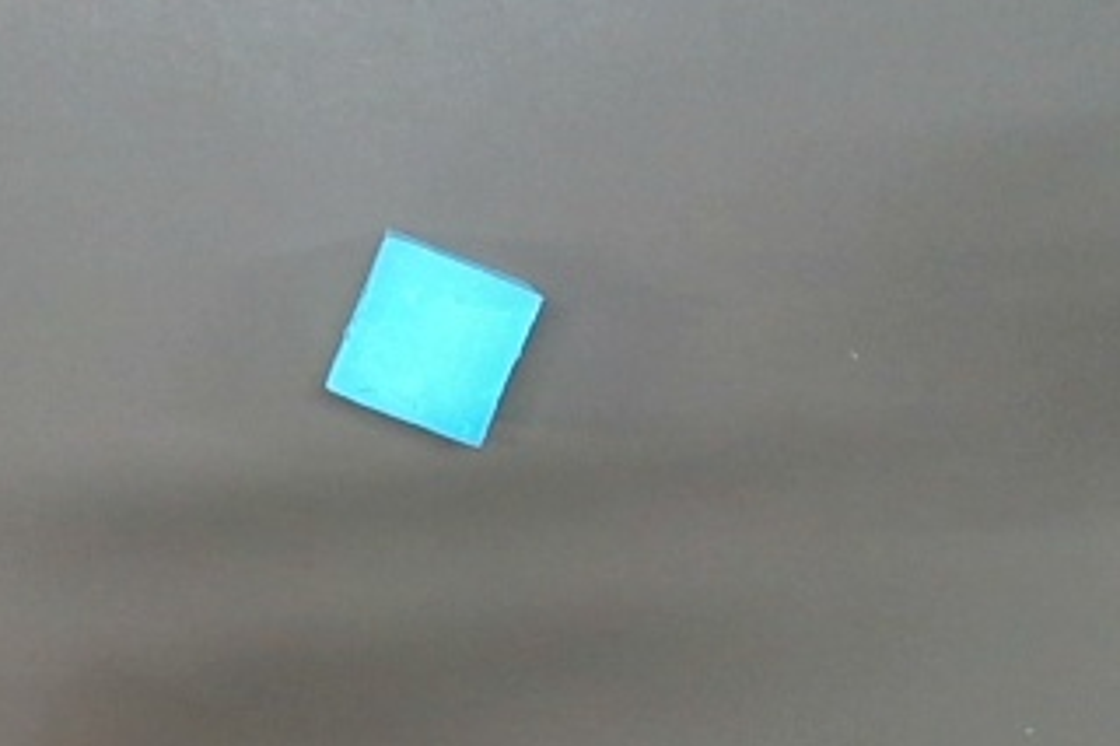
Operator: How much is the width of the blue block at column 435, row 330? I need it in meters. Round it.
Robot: Just about 0.06 meters.
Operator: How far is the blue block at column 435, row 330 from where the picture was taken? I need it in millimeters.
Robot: The depth is 486 millimeters.
